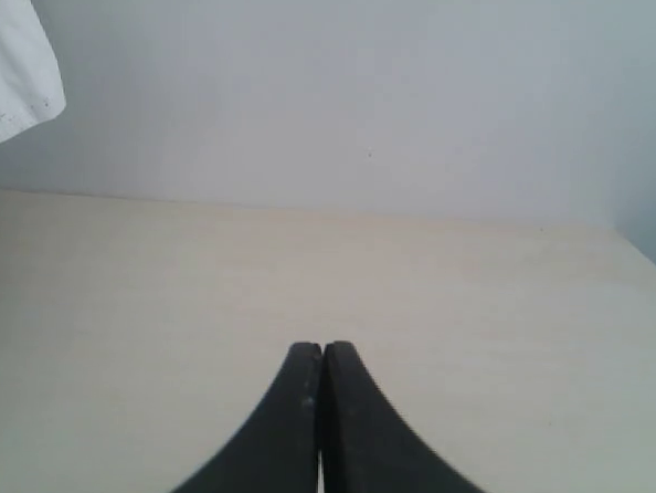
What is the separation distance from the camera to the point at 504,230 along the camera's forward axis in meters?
0.69

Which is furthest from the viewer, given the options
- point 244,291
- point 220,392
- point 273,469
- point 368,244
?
point 368,244

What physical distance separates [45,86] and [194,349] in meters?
0.27

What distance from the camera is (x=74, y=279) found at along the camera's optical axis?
0.50 m

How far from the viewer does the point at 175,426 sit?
364 mm

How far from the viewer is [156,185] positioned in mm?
675

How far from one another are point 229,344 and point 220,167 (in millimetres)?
287

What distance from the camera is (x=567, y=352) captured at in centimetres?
48.2

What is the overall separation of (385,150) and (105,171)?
344 millimetres

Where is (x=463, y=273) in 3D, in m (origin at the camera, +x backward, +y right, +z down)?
(-0.586, 0.144, 0.029)

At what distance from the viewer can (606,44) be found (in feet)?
1.97

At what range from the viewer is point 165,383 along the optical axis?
39.8 centimetres

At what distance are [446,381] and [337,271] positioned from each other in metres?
0.17

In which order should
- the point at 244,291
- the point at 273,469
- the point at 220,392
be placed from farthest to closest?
the point at 244,291, the point at 220,392, the point at 273,469

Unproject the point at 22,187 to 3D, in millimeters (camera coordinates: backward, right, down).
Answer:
(-673, -378, -73)

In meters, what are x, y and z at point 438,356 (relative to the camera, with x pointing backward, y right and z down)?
(-0.458, 0.092, 0.091)

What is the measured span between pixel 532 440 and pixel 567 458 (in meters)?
0.02

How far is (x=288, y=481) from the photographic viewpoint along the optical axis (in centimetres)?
6.8

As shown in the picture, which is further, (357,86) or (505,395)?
(357,86)

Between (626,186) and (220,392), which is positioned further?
(626,186)

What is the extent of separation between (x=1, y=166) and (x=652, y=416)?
0.72 meters

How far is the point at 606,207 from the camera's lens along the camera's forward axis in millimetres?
708

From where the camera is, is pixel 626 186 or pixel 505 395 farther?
pixel 626 186
